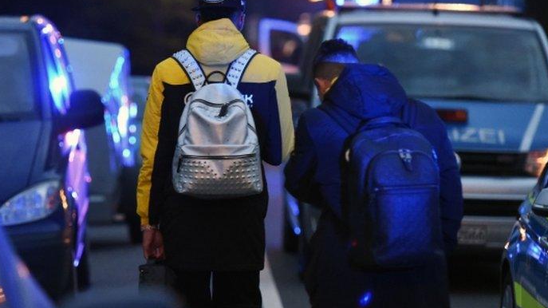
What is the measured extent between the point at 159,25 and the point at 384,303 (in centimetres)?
5973

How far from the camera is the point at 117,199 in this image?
25566mm

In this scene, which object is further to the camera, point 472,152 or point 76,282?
point 472,152

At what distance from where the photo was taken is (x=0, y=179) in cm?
1485

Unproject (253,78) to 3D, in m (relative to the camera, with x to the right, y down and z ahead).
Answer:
(-0.08, -0.30, 10.58)

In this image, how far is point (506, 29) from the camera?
847 inches

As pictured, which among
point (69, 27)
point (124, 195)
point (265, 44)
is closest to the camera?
point (124, 195)

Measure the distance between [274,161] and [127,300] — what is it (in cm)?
638

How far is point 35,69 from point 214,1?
602 centimetres

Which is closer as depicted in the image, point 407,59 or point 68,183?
point 68,183

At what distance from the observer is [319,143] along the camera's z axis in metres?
9.29

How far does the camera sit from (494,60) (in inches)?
831

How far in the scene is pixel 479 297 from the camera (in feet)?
63.5

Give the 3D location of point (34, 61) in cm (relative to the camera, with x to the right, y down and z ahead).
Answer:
(-149, -58, 1661)

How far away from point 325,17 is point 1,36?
588 centimetres

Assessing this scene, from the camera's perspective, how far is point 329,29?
20.9 meters

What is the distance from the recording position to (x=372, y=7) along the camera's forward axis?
21967 mm

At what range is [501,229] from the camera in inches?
771

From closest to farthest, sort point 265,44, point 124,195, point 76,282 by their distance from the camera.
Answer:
1. point 76,282
2. point 124,195
3. point 265,44

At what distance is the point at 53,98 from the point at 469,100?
4995mm

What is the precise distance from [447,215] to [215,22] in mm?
1733

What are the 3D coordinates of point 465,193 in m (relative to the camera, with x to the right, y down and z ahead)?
(1.41, 0.29, 19.63)
